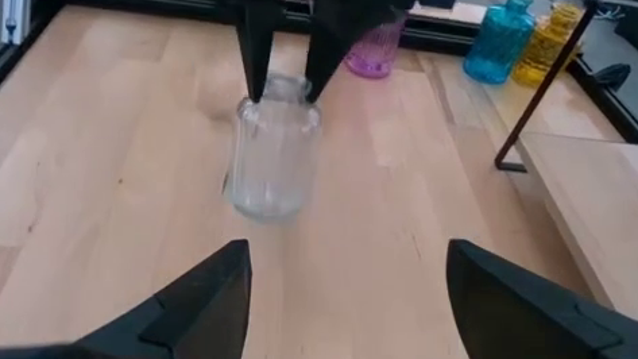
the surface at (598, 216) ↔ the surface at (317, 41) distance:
27.6 cm
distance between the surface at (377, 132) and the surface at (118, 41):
32.1 cm
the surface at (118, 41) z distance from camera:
51.1 cm
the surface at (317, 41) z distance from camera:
29.0 cm
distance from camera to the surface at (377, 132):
47.3 cm
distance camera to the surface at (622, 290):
31.8 cm
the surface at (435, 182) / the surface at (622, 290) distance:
17.4 cm
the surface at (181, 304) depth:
6.9 cm
